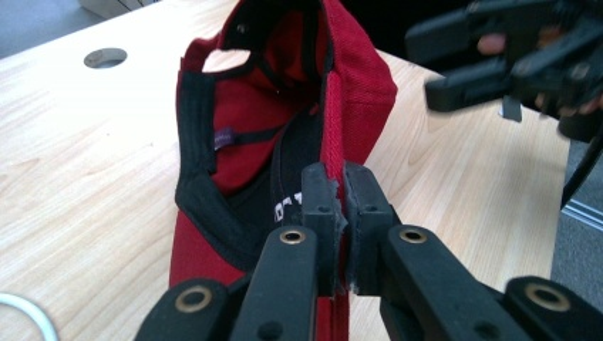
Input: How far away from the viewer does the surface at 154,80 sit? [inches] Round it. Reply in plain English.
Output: From the viewpoint of this photo, the surface at 154,80 is 14 in away.
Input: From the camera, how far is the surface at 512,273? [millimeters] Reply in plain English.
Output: The surface at 512,273 has a depth from the camera of 238 mm.
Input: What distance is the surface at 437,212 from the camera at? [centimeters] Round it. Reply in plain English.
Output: Along the camera's viewing axis, the surface at 437,212 is 27 cm out.
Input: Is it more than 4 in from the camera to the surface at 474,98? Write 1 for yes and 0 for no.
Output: 1
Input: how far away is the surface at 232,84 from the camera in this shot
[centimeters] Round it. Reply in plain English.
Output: From where the picture was taken, the surface at 232,84 is about 29 cm away.
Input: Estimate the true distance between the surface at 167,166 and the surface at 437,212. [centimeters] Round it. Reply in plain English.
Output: distance from the surface at 167,166 to the surface at 437,212 is roughly 25 cm
